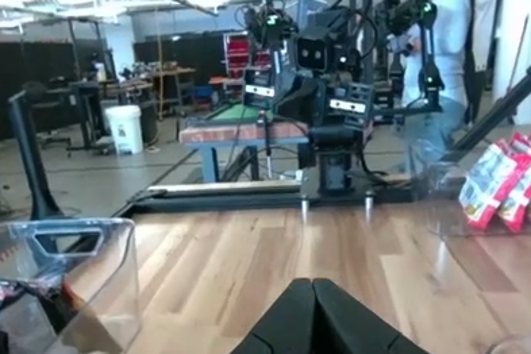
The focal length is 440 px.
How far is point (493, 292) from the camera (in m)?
0.456
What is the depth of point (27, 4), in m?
4.934
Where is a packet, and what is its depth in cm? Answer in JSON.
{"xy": [496, 172], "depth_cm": 58.0}
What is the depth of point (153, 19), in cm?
517.8
